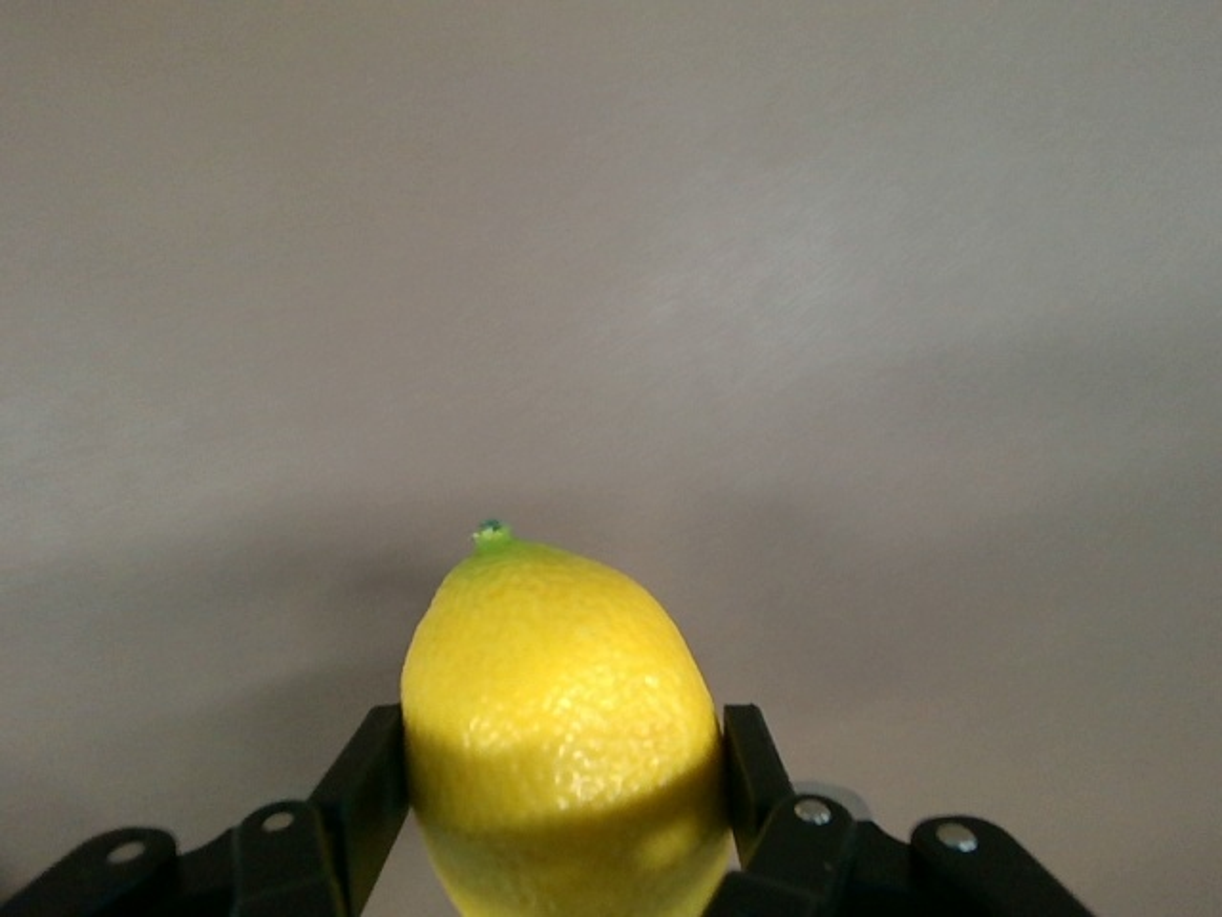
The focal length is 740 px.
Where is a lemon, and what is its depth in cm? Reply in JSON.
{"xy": [562, 715], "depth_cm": 13.2}
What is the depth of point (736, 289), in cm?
26.3
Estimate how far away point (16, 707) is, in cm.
25.7
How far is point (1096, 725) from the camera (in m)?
0.276
